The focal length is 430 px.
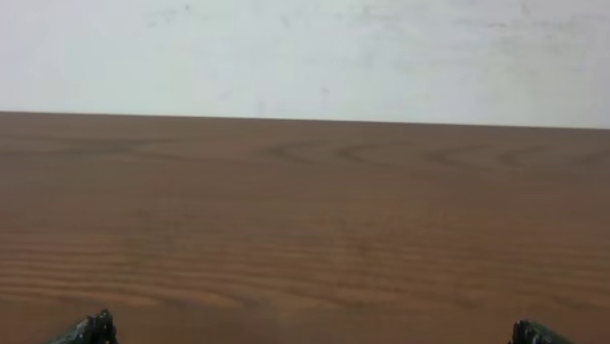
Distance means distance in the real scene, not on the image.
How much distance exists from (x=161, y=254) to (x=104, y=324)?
0.288 m

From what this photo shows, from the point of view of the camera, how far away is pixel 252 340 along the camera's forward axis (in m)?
0.291

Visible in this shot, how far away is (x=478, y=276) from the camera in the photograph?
0.350 metres

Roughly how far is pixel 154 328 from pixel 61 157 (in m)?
0.301

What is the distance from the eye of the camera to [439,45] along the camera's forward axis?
1.881 ft

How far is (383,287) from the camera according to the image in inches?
13.26

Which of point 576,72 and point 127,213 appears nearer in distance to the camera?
point 127,213

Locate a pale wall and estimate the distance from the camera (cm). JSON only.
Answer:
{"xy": [318, 32], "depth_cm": 56.5}

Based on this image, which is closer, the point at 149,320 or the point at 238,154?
the point at 149,320

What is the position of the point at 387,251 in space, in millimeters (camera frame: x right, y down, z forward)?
(74, 70, 376)

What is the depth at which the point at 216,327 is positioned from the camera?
0.300 m

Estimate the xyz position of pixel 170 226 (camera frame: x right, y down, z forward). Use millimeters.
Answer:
(-123, 50, 399)

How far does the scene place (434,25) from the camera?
56.1 cm

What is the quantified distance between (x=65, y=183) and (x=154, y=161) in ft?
0.305

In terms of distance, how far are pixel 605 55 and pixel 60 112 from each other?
761mm

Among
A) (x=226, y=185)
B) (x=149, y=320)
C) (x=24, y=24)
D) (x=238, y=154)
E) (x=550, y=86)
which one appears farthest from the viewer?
(x=550, y=86)

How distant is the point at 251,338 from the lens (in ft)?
0.959

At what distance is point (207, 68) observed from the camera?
58.9 centimetres
